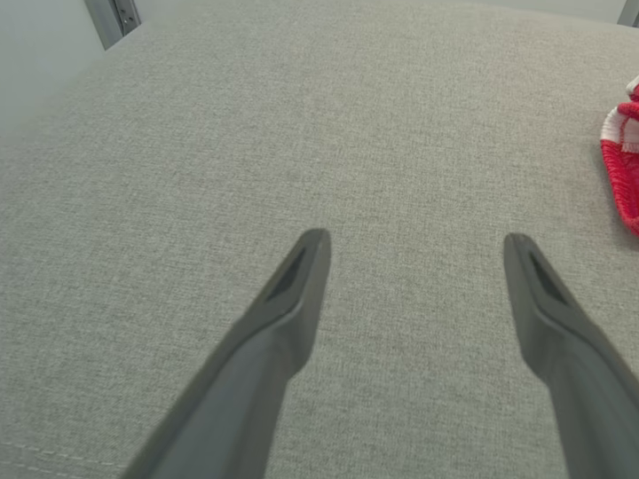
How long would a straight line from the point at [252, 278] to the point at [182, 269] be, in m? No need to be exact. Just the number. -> 0.03
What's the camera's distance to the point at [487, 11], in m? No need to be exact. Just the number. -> 0.40
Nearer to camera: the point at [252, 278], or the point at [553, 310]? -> point at [553, 310]
